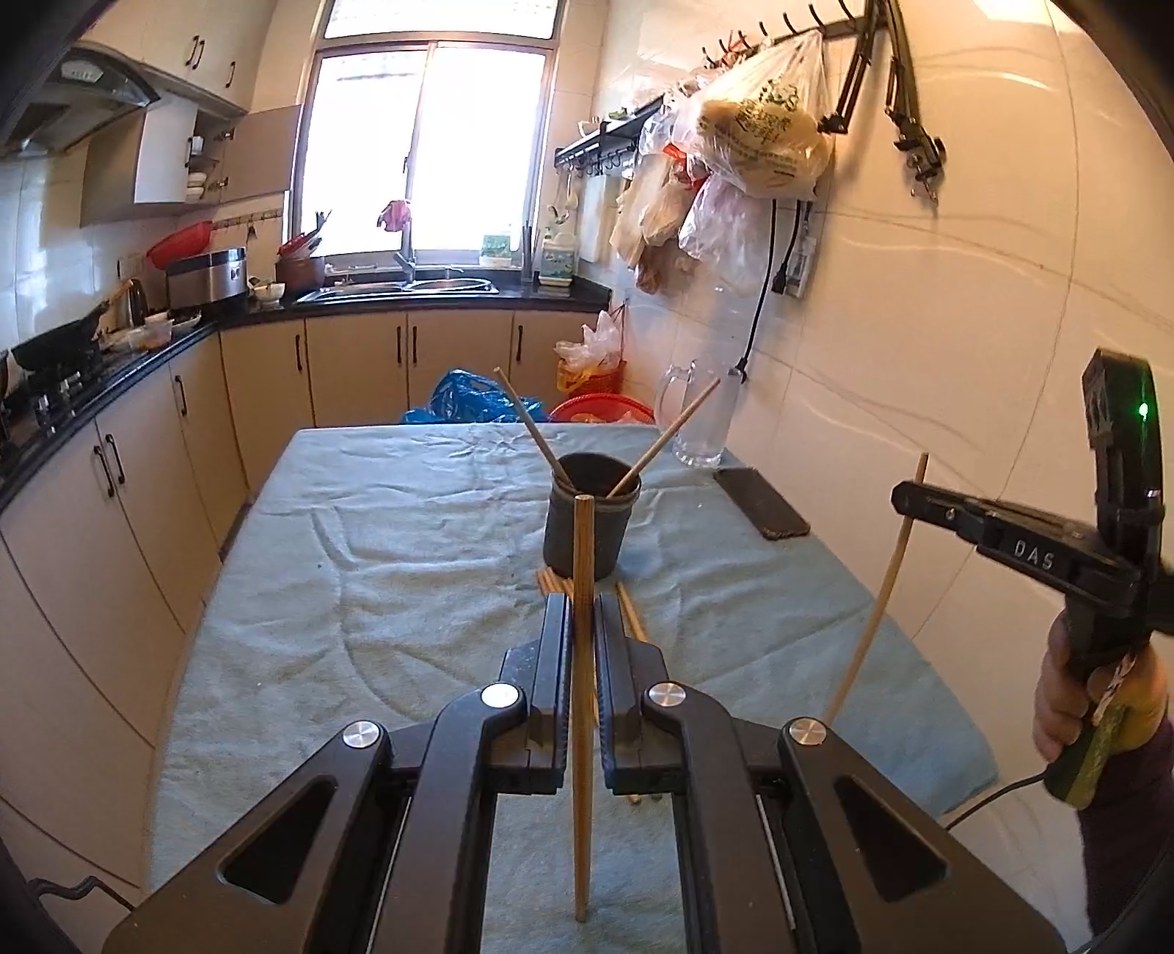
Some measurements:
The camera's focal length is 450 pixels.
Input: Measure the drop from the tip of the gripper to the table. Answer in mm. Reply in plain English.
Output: The tips are 199 mm up.
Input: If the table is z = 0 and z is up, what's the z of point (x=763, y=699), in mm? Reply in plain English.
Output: It's 0 mm up.
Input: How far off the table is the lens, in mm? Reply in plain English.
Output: It's 296 mm up.
